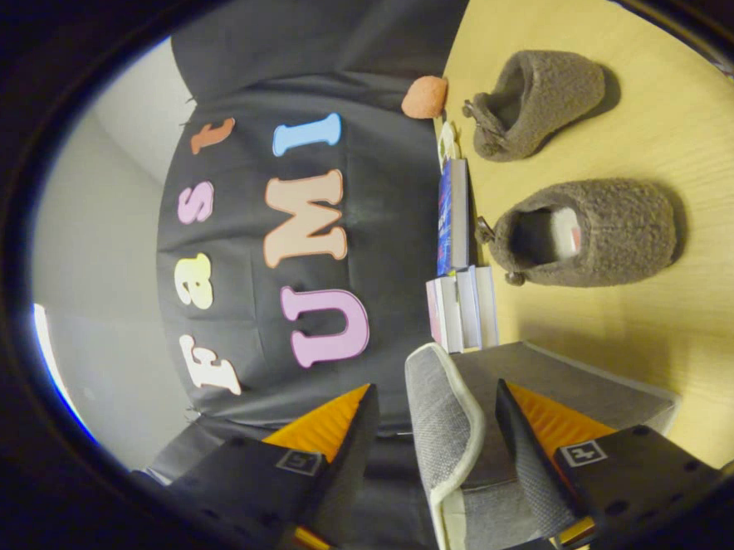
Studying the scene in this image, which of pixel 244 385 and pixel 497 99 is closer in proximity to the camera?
pixel 497 99

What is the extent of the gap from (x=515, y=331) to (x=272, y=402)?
3.232ft

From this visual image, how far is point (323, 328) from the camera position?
925 millimetres

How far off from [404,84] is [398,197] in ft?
2.154

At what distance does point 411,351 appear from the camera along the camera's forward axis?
895 millimetres

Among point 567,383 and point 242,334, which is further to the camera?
point 242,334

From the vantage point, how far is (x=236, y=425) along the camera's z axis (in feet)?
3.147

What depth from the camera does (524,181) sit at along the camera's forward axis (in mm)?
282

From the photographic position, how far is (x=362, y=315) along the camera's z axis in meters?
0.913

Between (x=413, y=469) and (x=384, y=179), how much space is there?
112.4 cm

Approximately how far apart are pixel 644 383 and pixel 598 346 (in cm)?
6.7

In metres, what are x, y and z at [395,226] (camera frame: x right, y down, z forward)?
(0.092, -0.187, 0.909)

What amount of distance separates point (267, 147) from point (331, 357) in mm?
976

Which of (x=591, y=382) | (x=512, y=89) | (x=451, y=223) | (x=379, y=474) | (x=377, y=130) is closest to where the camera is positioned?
(x=591, y=382)

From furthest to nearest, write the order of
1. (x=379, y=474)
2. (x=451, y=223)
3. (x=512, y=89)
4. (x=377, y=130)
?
(x=377, y=130), (x=379, y=474), (x=451, y=223), (x=512, y=89)

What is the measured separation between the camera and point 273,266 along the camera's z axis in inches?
37.19

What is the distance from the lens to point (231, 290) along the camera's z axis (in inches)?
37.83

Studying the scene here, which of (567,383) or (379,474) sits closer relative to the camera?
(567,383)

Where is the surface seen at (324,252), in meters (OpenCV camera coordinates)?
(-0.149, -0.087, 0.928)

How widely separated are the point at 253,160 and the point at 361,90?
56.4 centimetres

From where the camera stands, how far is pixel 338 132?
3.098 ft

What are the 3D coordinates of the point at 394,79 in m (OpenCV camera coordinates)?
(0.042, -1.010, 0.921)

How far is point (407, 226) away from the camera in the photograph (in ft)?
2.970
